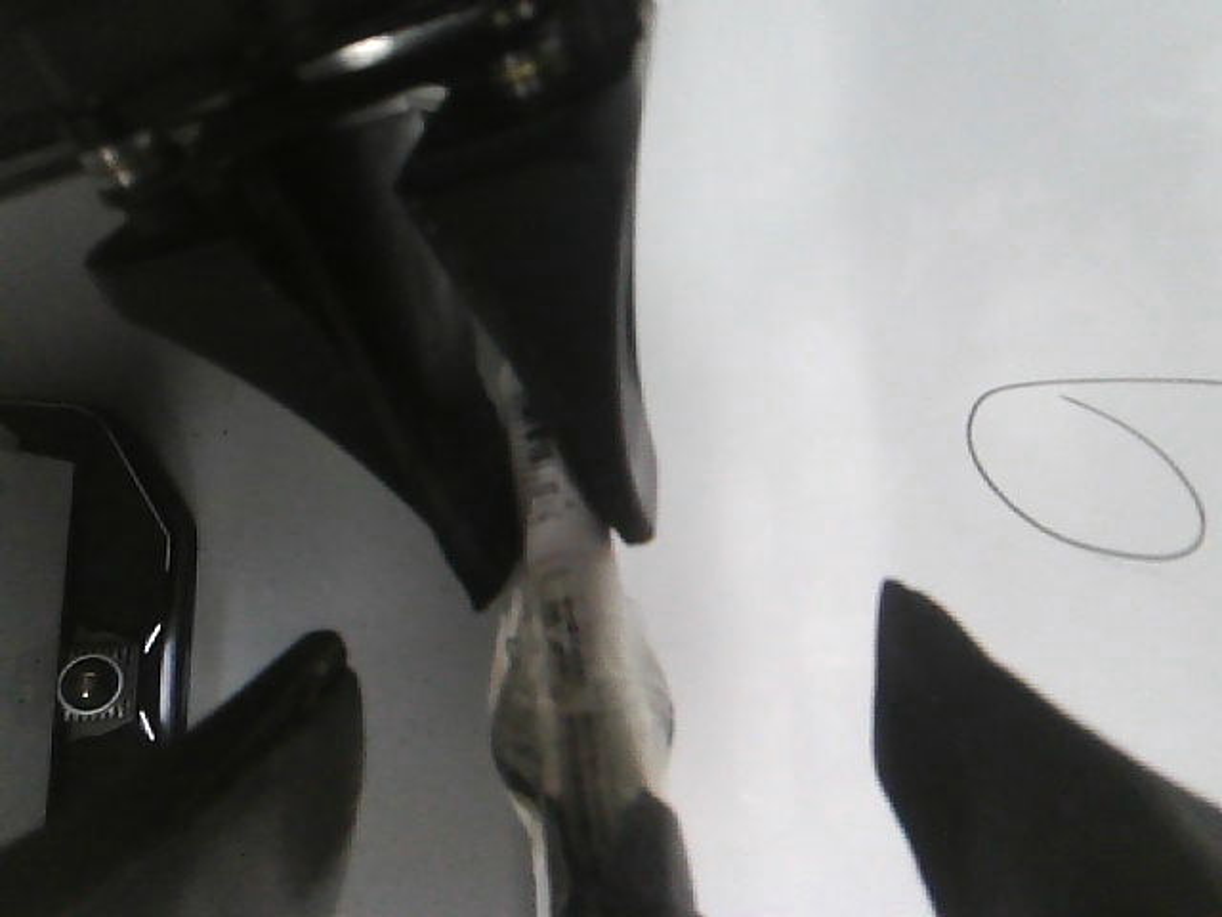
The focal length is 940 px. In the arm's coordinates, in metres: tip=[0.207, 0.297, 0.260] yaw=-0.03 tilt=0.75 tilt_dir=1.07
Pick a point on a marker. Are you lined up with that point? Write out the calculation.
Marker: at (566, 671)
Spot straight below the gripper: (579, 698)
Error right in the picture ~ -0.002 m
Error up in the picture ~ 0.004 m
Picture right, in the arm's axes = (cos(yaw), sin(yaw)) = (cos(-0.03), sin(-0.03)) = (1.000, -0.030)
Picture up, in the arm's axes = (-sin(yaw), cos(yaw)) = (0.030, 1.000)
Move = error right * picture right + error up * picture up = -0.002 * (1.000, -0.030) + 0.004 * (0.030, 1.000) = (-0.002, 0.004) m
Goal = tip + move = (0.207, 0.297) + (-0.002, 0.004) = (0.205, 0.301) m
Length of the move = sqrt((-0.002)**2 + 0.004**2) = 0.004 m
Lined up (within 0.02 m)? 0.004 < 0.02, so yes
